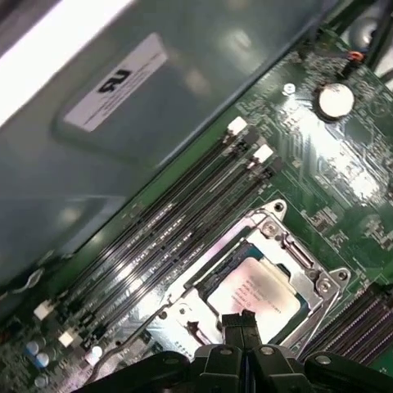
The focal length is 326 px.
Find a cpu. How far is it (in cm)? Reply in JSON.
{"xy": [259, 295], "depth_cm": 18.5}
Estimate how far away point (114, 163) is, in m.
0.13
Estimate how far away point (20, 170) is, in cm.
8.1
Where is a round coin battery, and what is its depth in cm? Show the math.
Pixel: (336, 99)
Edge pixels: (317, 101), (354, 101)
Apparent size = 354 - 317 = 37 px
Physical size ≈ 2.1 cm
Distance = focal length × physical size / apparent size = 326 × 2.1 / 37 = 18.5 cm
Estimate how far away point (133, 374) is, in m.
0.09
